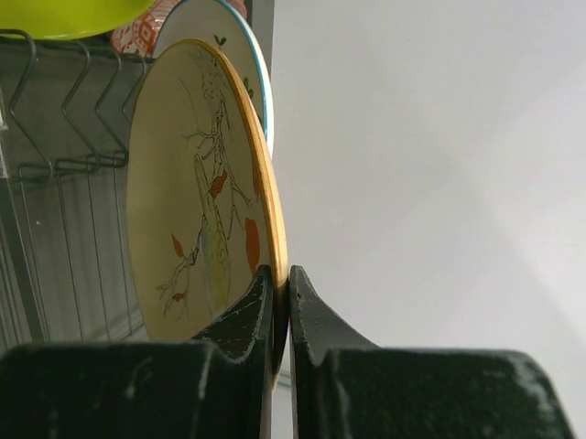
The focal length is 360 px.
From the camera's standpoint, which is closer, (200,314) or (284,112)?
(200,314)

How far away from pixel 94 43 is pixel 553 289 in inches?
31.47

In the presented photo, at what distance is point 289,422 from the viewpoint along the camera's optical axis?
0.065 metres

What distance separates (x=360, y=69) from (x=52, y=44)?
0.510 m

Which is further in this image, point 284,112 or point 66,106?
point 284,112

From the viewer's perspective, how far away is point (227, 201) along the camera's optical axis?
0.582 feet

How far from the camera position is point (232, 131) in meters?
0.159

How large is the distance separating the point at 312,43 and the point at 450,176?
35.9 centimetres

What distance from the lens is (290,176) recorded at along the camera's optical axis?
75.8 centimetres

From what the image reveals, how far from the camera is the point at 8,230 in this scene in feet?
0.904

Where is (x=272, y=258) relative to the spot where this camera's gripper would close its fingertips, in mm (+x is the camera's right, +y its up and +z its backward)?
(-3, 8, 29)

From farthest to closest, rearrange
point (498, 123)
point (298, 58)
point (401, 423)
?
point (298, 58)
point (498, 123)
point (401, 423)

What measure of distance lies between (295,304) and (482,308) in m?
0.733

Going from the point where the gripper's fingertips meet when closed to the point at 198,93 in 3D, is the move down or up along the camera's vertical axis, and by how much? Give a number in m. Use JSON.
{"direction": "up", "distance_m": 0.085}

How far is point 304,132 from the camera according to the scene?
0.723m

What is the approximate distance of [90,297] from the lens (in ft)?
1.191

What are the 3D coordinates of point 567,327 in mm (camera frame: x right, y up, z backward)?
(520, -200, -672)

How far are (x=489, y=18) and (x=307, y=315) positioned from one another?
0.678 metres

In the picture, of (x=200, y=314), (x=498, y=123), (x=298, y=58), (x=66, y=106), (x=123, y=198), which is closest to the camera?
(x=200, y=314)

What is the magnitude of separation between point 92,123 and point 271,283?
0.989 feet

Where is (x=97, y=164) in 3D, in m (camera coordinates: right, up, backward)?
(-0.187, 0.056, -0.341)

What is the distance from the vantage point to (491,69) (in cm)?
59.4

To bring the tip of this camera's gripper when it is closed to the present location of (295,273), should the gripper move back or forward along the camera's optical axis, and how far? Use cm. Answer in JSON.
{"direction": "back", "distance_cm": 2.0}

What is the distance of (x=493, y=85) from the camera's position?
0.600 meters

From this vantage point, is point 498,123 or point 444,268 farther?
point 444,268

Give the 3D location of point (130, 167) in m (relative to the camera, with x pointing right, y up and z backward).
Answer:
(-0.116, 0.039, -0.254)

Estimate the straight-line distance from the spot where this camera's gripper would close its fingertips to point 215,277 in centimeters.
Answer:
6.6
